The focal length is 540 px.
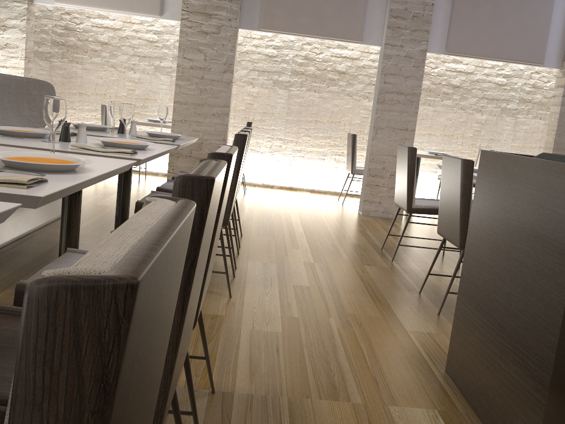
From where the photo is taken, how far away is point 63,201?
9.54ft

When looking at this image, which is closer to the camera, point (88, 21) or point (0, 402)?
point (0, 402)

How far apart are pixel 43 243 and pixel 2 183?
2.41 m

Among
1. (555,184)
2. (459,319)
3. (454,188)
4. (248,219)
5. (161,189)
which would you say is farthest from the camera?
(248,219)

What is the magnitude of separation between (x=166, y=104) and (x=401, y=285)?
4.90m

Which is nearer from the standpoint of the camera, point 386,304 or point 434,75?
point 386,304

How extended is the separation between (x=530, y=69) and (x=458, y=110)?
3.81 ft

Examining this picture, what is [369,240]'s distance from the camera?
491 centimetres

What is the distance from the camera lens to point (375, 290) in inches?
136

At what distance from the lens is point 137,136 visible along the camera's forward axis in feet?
11.8

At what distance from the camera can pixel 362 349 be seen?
2.53 m

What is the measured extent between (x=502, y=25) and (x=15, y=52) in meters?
5.40

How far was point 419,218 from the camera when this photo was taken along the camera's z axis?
6.52 meters

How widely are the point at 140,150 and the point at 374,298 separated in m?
1.62

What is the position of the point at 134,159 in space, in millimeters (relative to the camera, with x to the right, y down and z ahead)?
(-664, -236, 2422)

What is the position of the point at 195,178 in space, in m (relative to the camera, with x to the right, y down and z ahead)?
(-0.15, -0.06, 0.94)

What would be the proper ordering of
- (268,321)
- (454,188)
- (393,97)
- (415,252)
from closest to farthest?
(268,321)
(454,188)
(415,252)
(393,97)

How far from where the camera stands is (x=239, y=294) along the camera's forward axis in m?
3.09

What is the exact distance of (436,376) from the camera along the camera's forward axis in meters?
2.34

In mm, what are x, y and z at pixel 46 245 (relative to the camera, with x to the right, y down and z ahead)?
(-1559, 220, 3601)

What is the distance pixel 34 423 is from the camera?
36 centimetres

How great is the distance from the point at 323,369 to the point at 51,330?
2.04 m

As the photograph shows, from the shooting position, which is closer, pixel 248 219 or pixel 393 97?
pixel 248 219
